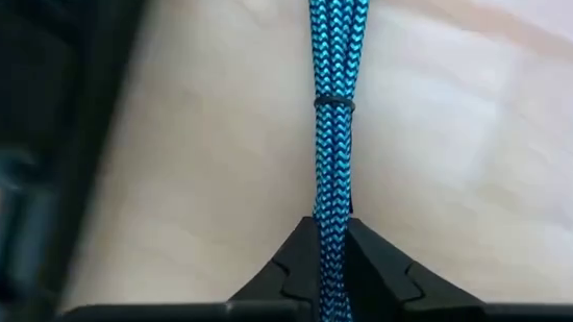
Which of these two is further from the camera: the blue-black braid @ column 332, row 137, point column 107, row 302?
Looks like point column 107, row 302.

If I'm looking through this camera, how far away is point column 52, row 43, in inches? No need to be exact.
Its depth is about 4 inches.

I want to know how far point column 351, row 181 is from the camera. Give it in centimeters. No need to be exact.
11 centimeters or so.

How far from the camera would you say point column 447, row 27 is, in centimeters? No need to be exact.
10 centimeters, roughly.

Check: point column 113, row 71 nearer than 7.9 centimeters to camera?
no

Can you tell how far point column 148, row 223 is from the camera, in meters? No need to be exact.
About 0.12 meters from the camera.

